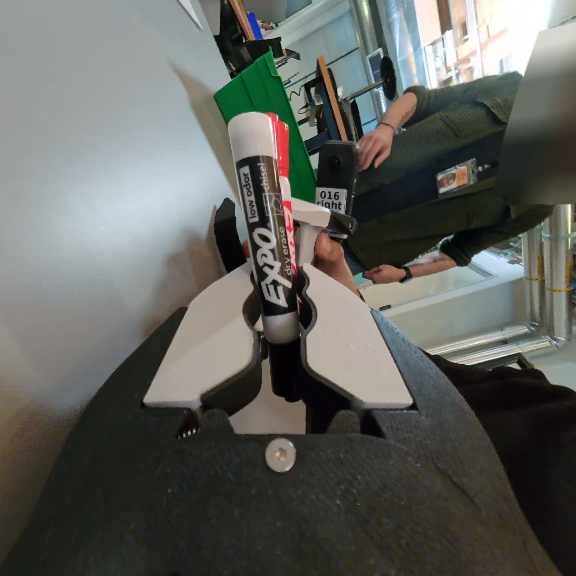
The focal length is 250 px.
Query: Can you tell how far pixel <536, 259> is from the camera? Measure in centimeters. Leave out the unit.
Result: 239.8
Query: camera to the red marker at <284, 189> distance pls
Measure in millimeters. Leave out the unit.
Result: 114
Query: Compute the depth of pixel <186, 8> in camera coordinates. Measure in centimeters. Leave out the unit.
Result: 39.0
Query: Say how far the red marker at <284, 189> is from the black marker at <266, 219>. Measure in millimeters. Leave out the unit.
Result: 22
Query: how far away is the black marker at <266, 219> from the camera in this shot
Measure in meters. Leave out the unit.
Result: 0.103
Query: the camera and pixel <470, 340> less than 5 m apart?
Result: Yes.
